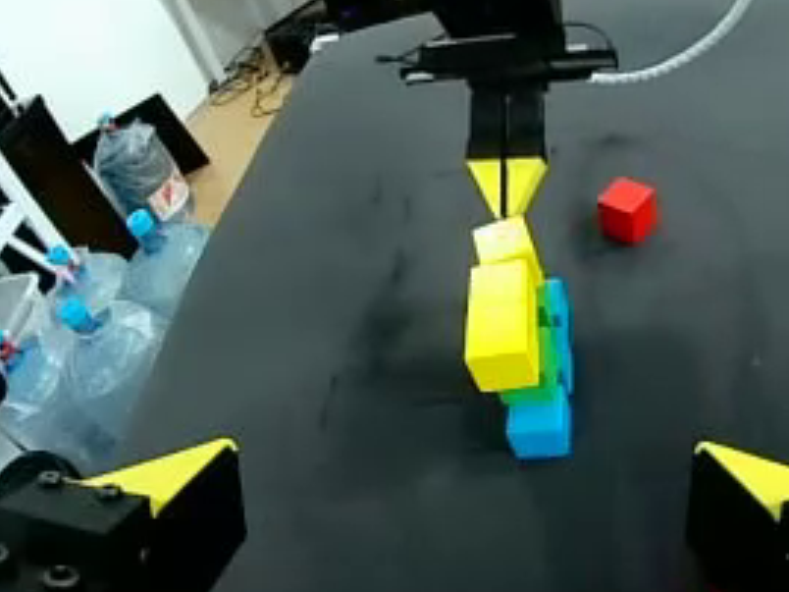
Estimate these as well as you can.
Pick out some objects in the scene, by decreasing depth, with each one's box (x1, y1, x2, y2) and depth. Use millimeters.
clear plastic water bottle: [127, 209, 209, 321], 1282 mm
clear plastic water bottle: [62, 297, 165, 474], 1104 mm
red cube: [598, 177, 657, 244], 417 mm
yellow block: [468, 156, 548, 218], 366 mm
yellow block: [474, 215, 545, 283], 343 mm
blue block: [506, 392, 571, 459], 316 mm
yellow block: [465, 259, 542, 392], 295 mm

